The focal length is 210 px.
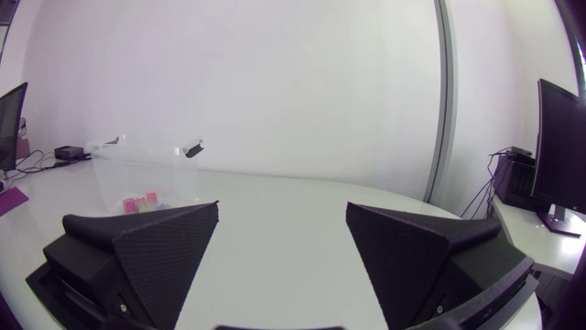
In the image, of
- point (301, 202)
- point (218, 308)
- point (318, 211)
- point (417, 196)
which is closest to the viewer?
point (218, 308)

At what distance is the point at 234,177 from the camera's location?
0.758 meters

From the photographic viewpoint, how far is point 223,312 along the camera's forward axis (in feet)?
0.692

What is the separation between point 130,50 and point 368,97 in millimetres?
1107

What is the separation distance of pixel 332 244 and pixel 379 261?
0.359m

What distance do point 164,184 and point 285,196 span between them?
35.6 cm

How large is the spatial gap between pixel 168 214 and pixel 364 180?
0.863 meters

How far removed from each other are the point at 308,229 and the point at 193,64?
0.735 m

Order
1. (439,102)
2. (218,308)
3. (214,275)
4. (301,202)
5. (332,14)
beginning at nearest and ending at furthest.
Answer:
(218,308) < (214,275) < (301,202) < (332,14) < (439,102)

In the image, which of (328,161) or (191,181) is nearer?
(191,181)

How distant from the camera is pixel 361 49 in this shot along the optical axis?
0.716m

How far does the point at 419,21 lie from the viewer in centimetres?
66.9

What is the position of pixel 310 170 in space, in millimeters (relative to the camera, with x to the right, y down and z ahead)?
(104, 62, 825)

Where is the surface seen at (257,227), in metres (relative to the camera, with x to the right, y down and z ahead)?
(-0.060, 0.163, 0.441)

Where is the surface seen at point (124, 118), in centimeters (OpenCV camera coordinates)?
(-76.7, -17.2, 77.6)

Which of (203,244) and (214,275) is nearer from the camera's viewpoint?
(203,244)

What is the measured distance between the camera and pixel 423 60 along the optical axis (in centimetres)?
71.3

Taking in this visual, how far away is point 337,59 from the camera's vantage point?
72.7cm

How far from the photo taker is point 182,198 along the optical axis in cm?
40.9

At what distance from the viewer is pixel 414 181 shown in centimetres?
83.6

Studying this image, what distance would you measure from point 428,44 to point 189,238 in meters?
1.087

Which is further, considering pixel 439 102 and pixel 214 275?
pixel 439 102

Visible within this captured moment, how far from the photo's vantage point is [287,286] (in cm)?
27.5
